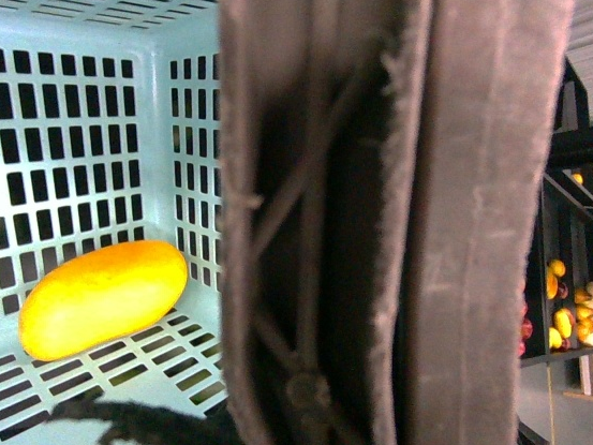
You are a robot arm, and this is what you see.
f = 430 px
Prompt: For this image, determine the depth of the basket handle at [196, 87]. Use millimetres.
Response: I'd say 292 mm.

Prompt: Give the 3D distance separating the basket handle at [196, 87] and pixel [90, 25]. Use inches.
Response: Straight line: 3 in.

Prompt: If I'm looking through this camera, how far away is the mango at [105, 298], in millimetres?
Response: I'd estimate 285 mm.

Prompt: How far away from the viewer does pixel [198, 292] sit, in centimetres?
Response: Somewhere near 34 cm.

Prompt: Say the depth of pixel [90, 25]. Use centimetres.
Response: It's about 27 cm away.

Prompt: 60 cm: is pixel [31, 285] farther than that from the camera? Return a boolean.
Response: False

